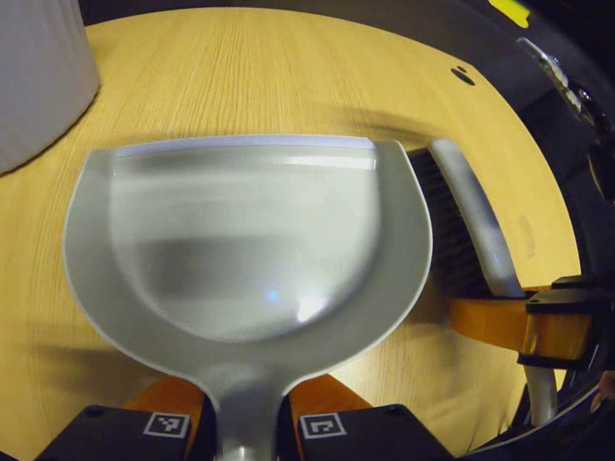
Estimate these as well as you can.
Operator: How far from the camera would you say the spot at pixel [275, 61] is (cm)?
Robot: 21.5 centimeters.
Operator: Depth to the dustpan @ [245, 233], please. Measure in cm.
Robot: 15.6 centimeters.
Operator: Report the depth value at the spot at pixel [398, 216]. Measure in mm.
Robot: 167 millimeters.
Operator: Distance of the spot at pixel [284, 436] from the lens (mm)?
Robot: 73 millimeters.
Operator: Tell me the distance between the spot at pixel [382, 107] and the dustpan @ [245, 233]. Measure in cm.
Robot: 17.9 centimeters.
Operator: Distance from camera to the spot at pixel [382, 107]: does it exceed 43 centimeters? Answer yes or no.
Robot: No.
